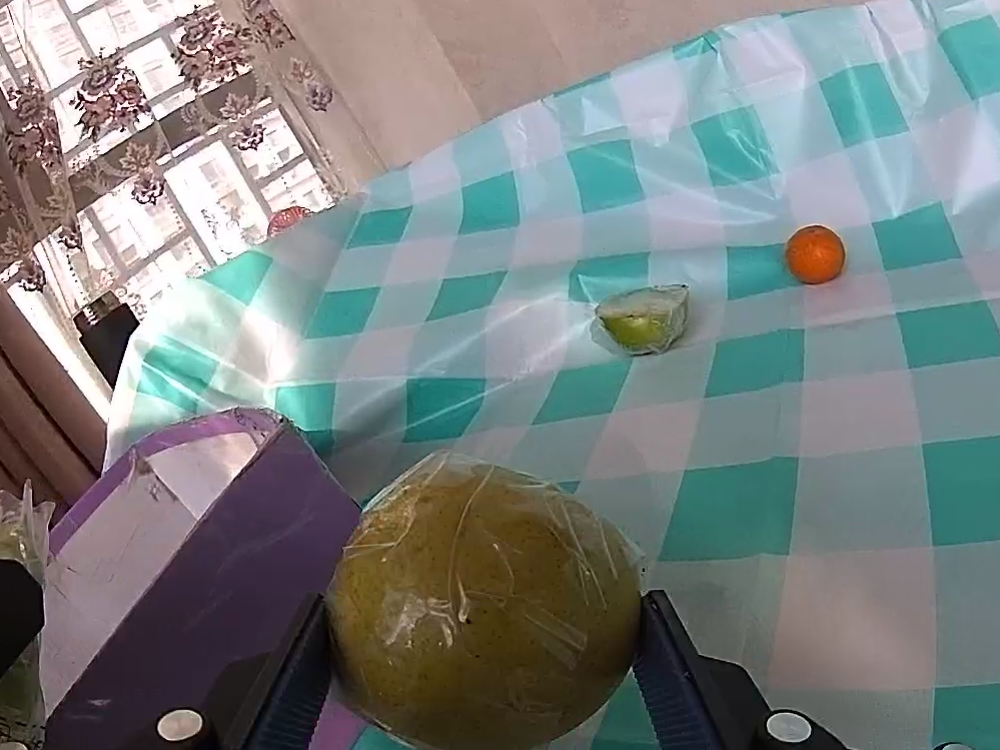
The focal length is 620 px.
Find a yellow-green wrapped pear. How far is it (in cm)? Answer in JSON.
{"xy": [483, 619], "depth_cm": 9.7}
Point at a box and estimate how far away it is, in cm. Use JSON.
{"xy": [197, 561], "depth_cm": 19.3}
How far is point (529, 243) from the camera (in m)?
0.487
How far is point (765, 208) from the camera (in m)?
0.400
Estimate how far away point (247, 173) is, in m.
1.258
